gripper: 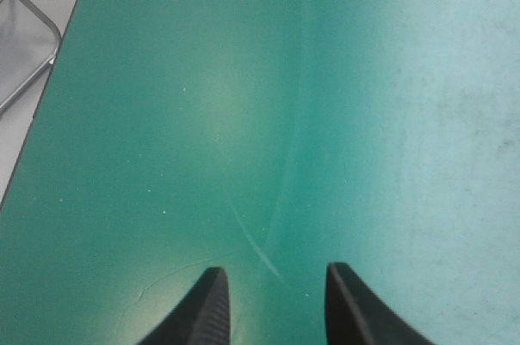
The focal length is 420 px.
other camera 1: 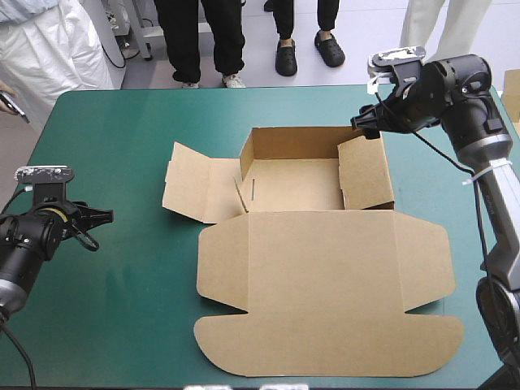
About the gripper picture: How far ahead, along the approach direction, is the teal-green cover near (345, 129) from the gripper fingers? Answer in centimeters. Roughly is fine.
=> Around 17 cm
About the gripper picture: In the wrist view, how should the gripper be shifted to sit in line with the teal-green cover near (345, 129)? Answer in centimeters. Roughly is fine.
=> 5 cm right / 1 cm up
